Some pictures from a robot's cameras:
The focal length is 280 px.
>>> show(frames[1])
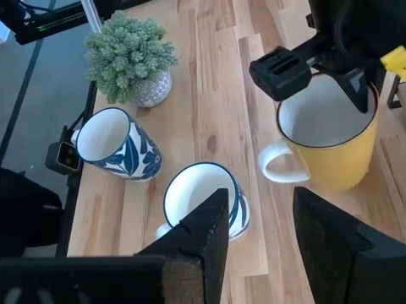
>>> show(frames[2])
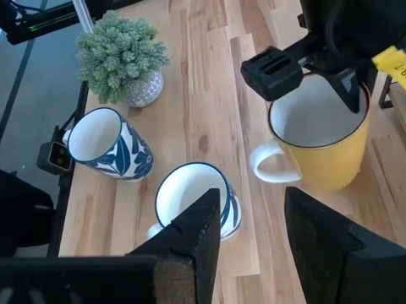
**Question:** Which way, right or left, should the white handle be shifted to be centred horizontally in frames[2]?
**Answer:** left

